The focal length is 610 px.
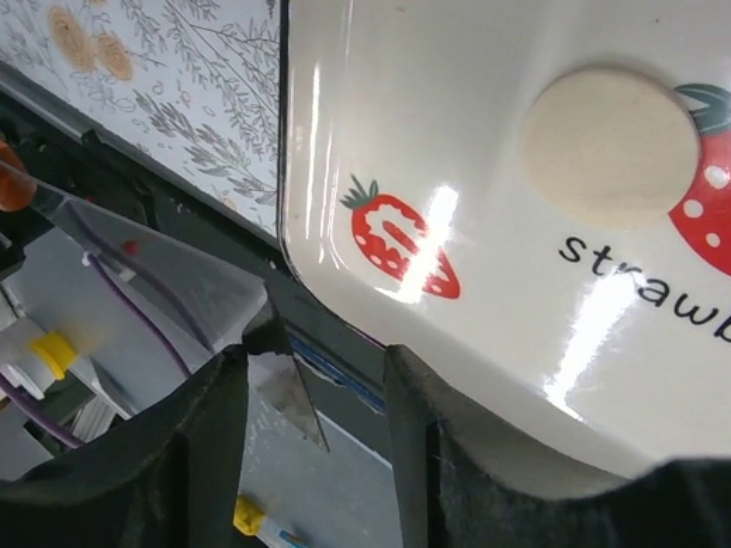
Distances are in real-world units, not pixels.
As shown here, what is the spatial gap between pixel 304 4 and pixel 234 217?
0.158 m

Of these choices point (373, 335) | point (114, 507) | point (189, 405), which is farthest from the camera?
point (373, 335)

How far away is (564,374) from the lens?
10.54 inches

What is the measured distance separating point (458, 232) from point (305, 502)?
42.1cm

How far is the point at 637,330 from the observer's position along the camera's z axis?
0.756 feet

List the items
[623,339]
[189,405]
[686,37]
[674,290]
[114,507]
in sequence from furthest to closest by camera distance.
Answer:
[623,339]
[674,290]
[686,37]
[189,405]
[114,507]

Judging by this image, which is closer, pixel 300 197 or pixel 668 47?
pixel 668 47

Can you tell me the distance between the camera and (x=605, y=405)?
264 millimetres

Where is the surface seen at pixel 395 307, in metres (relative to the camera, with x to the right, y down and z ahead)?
(0.014, 0.016, 0.305)

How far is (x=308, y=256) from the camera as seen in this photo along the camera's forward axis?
1.011ft

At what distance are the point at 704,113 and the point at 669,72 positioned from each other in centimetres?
1.5

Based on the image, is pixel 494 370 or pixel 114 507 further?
pixel 494 370

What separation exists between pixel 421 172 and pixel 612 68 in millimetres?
83

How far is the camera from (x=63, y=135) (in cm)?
41.5

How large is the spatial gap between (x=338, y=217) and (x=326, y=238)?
0.016 meters

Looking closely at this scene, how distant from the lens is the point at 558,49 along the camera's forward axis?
185 mm

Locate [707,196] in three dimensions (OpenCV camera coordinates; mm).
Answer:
(100, -23, 186)

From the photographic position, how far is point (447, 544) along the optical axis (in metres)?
0.073

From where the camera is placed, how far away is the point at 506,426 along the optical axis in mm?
94

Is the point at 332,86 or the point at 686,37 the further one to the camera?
the point at 332,86

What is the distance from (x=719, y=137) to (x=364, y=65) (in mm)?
119

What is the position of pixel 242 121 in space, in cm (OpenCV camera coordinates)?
(-6.1, -7.5, 29.7)

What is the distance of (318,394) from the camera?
1.374 feet
